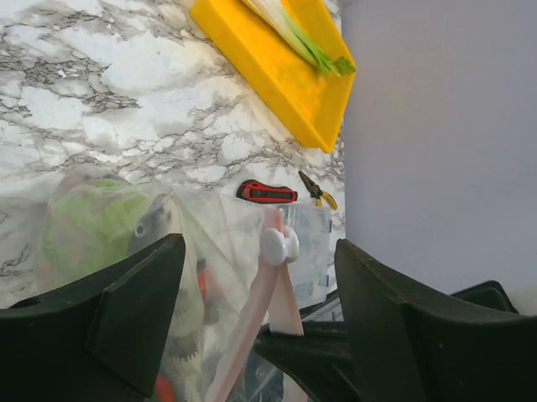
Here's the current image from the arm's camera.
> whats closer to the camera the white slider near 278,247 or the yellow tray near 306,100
the white slider
